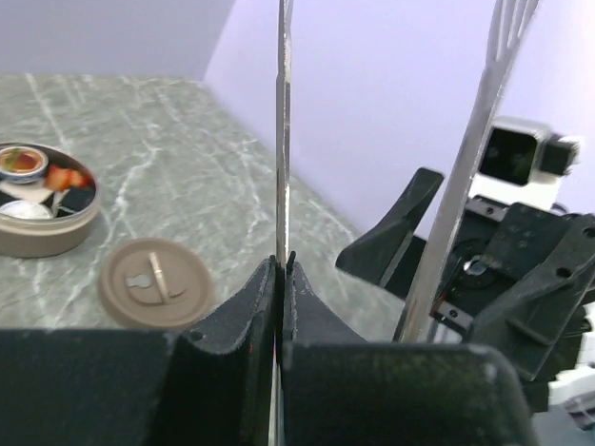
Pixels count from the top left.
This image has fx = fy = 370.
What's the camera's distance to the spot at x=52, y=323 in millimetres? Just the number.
323
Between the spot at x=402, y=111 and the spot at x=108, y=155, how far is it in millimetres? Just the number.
490
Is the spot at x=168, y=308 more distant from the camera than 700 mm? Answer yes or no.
No.
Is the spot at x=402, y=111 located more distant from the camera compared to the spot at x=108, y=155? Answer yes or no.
Yes.
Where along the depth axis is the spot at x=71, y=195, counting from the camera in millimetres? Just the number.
368
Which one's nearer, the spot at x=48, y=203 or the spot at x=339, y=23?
spot at x=48, y=203
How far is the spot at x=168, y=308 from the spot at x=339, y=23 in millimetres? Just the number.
581
